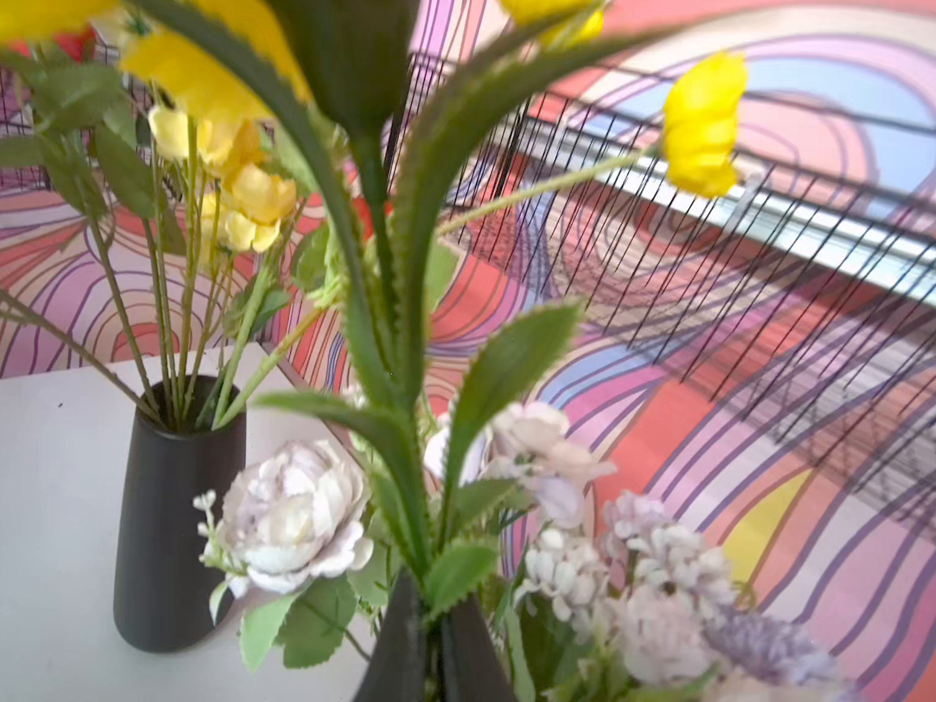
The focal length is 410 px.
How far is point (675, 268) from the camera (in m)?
0.35
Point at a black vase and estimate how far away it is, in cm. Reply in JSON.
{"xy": [178, 465], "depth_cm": 28.7}
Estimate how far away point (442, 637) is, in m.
0.07
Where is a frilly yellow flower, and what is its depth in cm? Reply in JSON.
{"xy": [701, 126], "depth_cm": 12.4}
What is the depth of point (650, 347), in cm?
36.9
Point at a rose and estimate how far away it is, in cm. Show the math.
Pixel: (292, 538)
Edge pixels: (276, 452), (310, 579)
Apparent span = sqrt((310 - 276)^2 + (579 - 452)^2) = 131 px
Real span ≈ 5.0 cm
Depth = focal length * real span / apparent span = 410 * 5.0 / 131 = 15.6 cm
